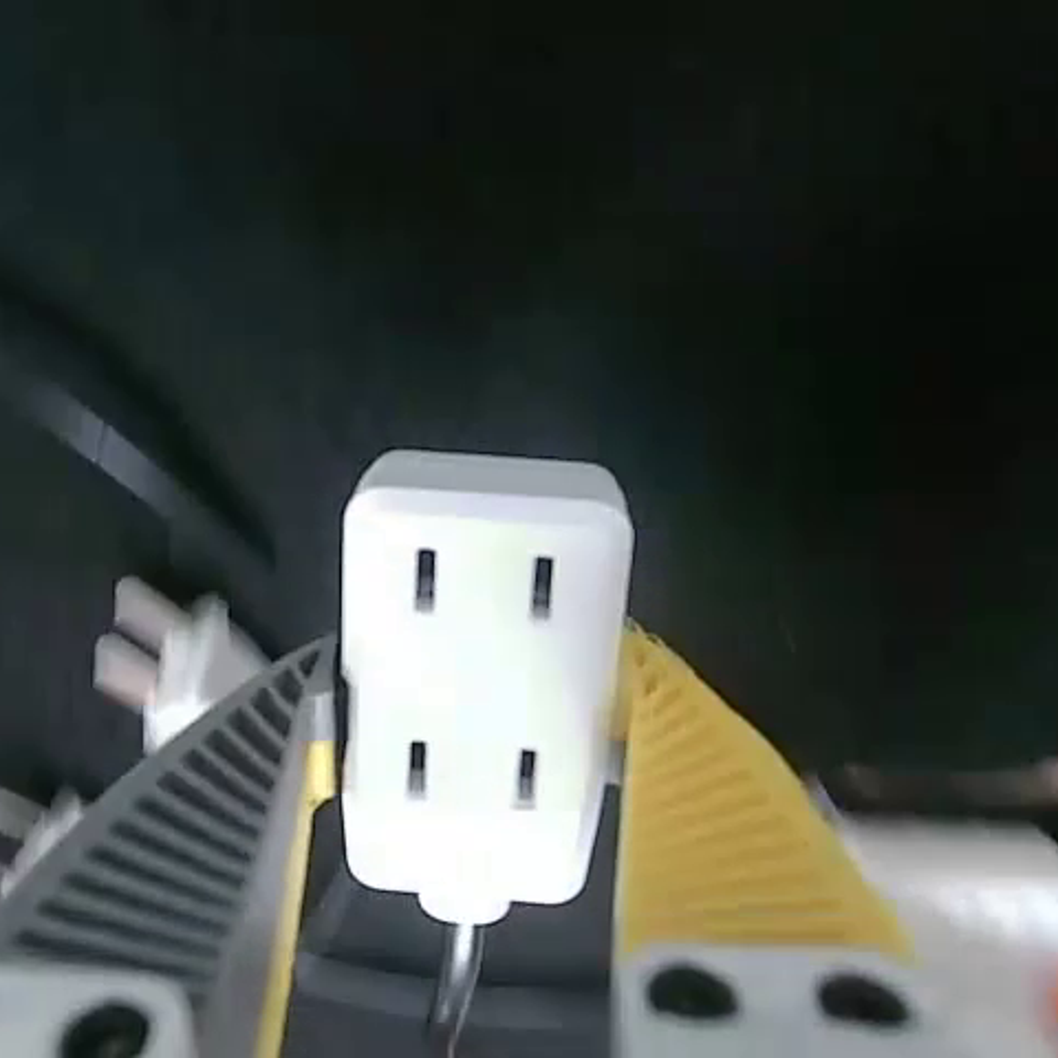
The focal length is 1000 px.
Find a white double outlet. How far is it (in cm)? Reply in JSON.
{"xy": [481, 549], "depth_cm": 11.3}
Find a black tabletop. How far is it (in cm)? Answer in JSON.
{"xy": [812, 267], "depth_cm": 16.2}
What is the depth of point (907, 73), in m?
0.15
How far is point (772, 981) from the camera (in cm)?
7.3
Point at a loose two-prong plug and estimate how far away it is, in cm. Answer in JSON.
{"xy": [166, 646], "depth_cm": 18.0}
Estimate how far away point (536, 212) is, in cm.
15.7
